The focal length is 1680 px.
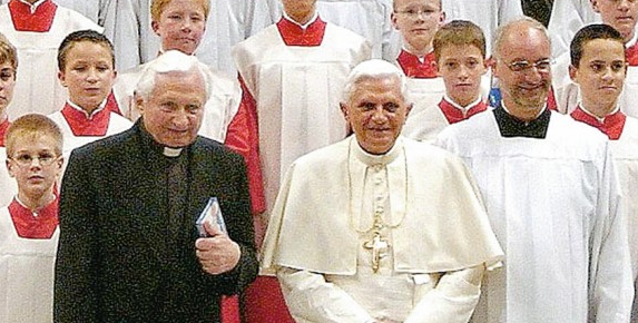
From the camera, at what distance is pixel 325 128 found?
21.6 ft

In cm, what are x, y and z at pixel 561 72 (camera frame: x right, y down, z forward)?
(98, -36, 679)

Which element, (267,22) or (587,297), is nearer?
(587,297)

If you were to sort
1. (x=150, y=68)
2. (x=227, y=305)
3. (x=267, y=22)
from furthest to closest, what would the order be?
(x=267, y=22) > (x=227, y=305) > (x=150, y=68)

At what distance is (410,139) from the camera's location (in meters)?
5.69

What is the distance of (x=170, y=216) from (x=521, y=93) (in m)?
1.24

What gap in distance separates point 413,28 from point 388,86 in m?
1.74

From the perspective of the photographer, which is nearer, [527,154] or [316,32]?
[527,154]

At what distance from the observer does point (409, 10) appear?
6711 millimetres

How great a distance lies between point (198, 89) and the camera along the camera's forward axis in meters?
4.83

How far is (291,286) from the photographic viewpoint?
507 cm

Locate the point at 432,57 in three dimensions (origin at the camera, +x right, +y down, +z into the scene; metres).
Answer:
(0.46, -0.42, 6.76)

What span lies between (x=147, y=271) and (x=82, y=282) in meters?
0.19

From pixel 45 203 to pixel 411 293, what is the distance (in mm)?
1295

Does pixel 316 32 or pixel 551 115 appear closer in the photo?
pixel 551 115

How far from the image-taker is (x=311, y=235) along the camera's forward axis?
16.7ft

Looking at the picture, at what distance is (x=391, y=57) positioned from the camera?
760 centimetres

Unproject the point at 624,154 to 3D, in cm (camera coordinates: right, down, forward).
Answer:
(111, -3, 610)

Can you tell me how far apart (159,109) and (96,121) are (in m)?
1.16

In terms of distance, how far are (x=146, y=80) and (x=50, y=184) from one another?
79 cm

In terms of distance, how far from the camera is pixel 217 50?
7395 millimetres

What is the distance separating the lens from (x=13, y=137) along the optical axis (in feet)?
17.7

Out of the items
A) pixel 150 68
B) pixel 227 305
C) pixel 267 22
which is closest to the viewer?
pixel 150 68
